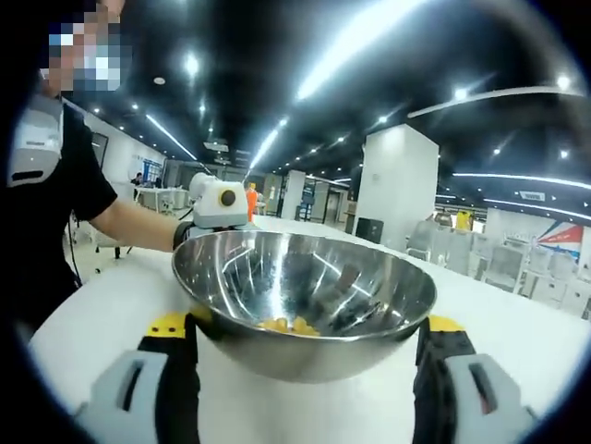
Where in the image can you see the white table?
(101, 305)

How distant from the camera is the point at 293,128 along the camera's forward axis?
4.067 meters

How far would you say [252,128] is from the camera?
169.65 inches

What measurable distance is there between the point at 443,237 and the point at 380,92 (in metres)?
2.187

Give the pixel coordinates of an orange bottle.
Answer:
(250, 200)

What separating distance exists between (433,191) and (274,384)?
3.765m

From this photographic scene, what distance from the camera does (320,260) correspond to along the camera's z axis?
0.208 meters

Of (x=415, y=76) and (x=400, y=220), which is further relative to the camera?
(x=400, y=220)

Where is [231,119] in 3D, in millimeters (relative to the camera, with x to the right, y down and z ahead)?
(-1744, -2441, 3897)

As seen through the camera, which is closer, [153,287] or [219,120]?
[153,287]

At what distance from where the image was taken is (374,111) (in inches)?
109.96

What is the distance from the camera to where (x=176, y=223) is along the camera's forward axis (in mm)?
310

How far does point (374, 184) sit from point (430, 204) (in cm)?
112.7

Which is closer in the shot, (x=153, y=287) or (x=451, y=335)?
(x=451, y=335)

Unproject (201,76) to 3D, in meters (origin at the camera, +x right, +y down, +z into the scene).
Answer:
(-1.738, -2.468, 2.221)

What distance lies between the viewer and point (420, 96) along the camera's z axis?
2.013m

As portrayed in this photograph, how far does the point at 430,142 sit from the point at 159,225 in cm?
394.8

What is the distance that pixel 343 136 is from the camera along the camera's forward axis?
4013mm

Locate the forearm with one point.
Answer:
(125, 223)

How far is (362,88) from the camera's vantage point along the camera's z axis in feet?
7.517
